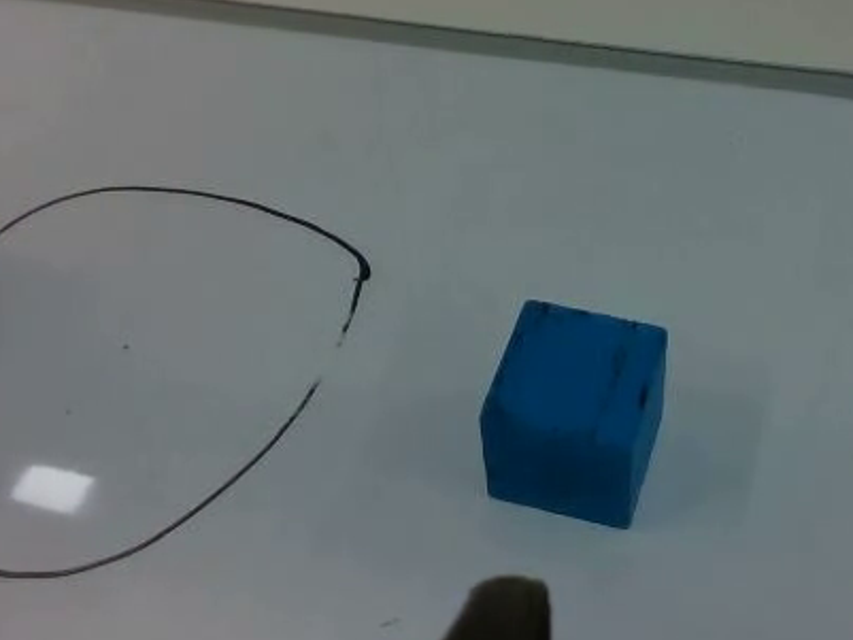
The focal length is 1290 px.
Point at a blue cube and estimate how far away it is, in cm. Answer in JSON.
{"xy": [573, 415], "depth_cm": 39.2}
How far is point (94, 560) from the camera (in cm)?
41.9
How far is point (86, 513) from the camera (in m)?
0.430
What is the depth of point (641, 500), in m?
0.429
